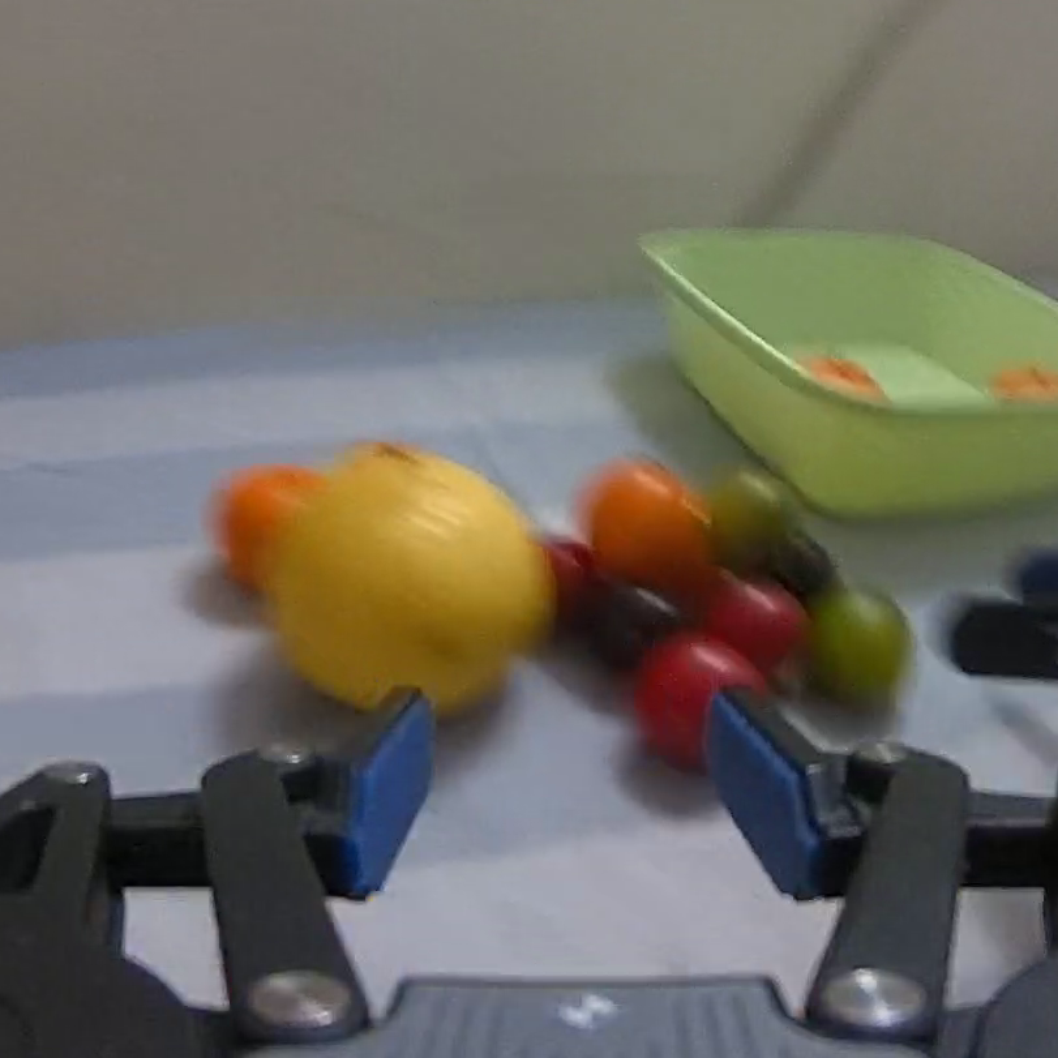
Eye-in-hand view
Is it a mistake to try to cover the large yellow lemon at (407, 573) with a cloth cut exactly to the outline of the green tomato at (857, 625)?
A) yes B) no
A

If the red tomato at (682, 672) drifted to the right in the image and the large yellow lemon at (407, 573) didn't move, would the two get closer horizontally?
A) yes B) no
B

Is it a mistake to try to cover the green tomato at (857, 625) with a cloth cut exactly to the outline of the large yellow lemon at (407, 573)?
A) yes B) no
B

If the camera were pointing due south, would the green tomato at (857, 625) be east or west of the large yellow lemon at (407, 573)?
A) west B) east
A

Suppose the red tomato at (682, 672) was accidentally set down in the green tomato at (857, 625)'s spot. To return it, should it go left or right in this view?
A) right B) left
B

